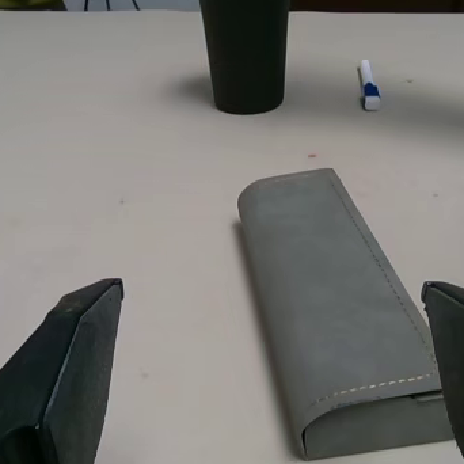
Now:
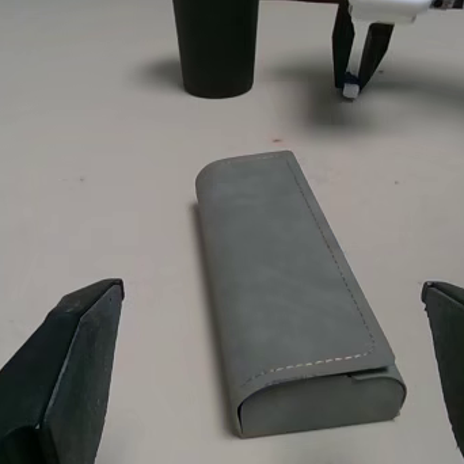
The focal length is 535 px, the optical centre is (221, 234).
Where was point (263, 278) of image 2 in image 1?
[318, 299]
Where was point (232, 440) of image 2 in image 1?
[296, 462]
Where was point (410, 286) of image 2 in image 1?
hidden
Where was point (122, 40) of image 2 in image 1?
[149, 58]
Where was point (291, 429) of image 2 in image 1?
[353, 450]
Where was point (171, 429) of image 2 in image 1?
[234, 452]
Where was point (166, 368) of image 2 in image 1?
[223, 390]
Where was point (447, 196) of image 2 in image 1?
out of view
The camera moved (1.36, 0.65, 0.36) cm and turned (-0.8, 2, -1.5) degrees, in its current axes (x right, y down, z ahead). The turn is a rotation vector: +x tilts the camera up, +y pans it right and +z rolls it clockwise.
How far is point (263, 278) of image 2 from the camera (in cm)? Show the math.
In image 1: (318, 299)
Lens distortion: small
Corrected for the turn = (318, 299) rotated by (0.8, -2, 1.5) degrees = (297, 293)
Parallax in x = 297 − 263 = 34 px
Pixels from centre = 297 − 221 = 76 px
Depth = (focal length × move right − pixels from centre × move ahead) / parallax = (535 × 1.36 − 76 × 0.36) / 34 = (727.6 − 27.36) / 34 = 700.24 / 34 = 20.6 cm
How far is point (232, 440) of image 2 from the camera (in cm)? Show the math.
In image 1: (296, 462)
Lens distortion: small
Corrected for the turn = (296, 462) rotated by (0.8, -2, 1.5) degrees = (271, 454)
Parallax in x = 271 − 232 = 39 px
Pixels from centre = 271 − 221 = 50 px
Depth = (focal length × move right − pixels from centre × move ahead) / parallax = (535 × 1.36 − 50 × 0.36) / 39 = (727.6 − 18) / 39 = 709.6 / 39 = 18.2 cm
